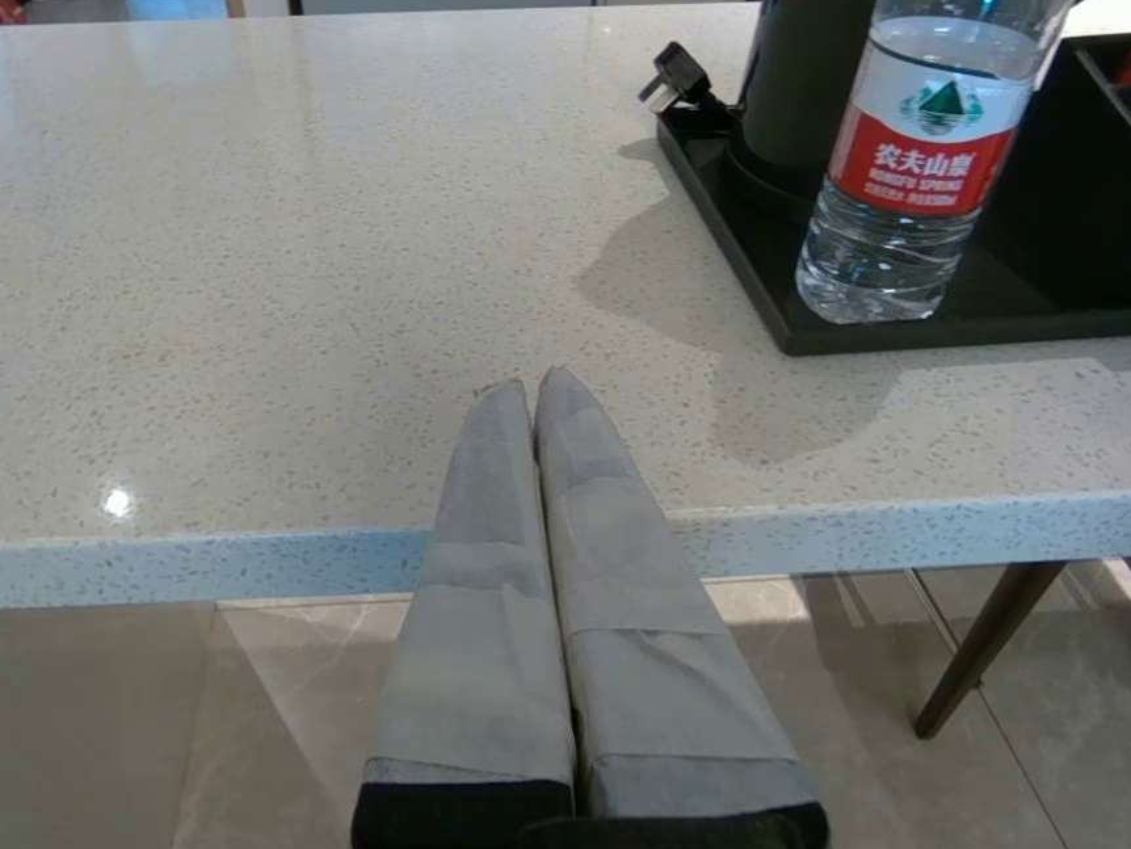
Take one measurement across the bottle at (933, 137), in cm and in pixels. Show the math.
Actual span ≈ 6.3 cm
Edge pixels: (850, 102), (1004, 168)
Apparent span = √((1004 − 850)² + (168 − 102)²) = 168 px
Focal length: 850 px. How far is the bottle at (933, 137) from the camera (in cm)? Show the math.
Distance from the camera = focal length × actual span / apparent span = 850 × 6.3 / 168 = 31.9 cm
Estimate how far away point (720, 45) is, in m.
0.592
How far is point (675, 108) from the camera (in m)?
0.485
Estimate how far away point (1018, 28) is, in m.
0.278
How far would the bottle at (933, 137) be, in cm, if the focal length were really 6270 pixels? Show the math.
Distance from the camera = focal length × actual span / apparent span = 6270 × 6.3 / 168 = 235.1 cm
